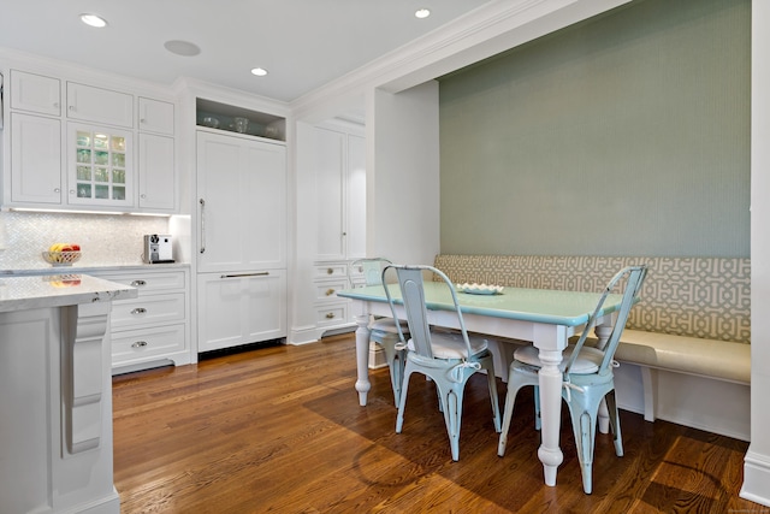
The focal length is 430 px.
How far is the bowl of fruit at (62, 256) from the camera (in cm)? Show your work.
Opposite edges: (42, 254), (81, 254)
Real size ≈ 30.3 cm
Size in pixels = 81 - 42 = 39 px
Depth = focal length · real size / size in pixels = 430 · 30.3 / 39 = 334.1 cm
